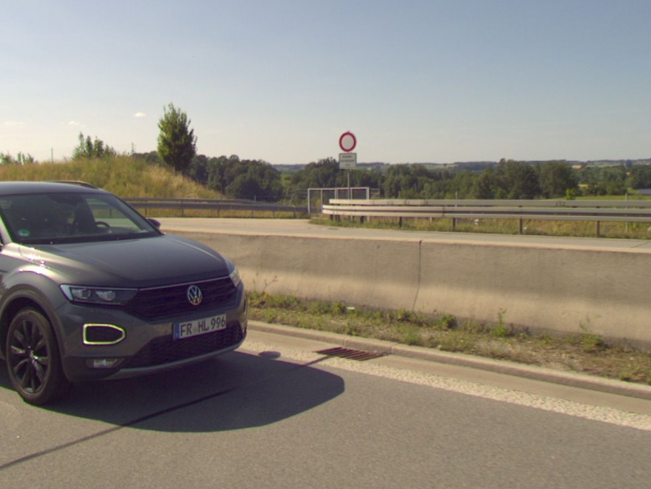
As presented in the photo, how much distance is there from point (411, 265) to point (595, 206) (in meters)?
12.3

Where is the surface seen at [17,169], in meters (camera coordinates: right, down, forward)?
(-24.03, -5.60, 50.40)

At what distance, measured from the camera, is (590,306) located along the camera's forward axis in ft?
21.1

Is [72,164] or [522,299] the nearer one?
[522,299]

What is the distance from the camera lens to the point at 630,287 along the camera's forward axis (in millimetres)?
6220

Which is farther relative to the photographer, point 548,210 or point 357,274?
point 548,210

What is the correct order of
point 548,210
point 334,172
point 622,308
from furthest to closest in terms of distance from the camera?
point 334,172 → point 548,210 → point 622,308

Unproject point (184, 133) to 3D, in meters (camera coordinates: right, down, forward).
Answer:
(-9.49, -7.27, 44.53)

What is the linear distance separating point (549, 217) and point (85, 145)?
4163 cm

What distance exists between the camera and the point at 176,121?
4426cm

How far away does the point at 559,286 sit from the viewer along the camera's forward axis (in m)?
6.61

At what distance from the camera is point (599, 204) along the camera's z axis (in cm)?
1807

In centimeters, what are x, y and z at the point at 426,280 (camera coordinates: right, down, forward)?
(104, 35, 733)

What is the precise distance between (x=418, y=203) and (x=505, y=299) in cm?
1440

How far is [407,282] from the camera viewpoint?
24.6ft

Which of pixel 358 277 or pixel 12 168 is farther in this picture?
pixel 12 168

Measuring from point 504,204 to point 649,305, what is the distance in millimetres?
13579

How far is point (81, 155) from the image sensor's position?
51.4m

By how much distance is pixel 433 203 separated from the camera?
2078cm

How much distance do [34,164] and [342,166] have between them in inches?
1656

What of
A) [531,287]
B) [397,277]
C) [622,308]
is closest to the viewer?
[622,308]

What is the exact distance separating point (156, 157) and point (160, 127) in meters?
2.07

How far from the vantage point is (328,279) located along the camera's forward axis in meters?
8.08
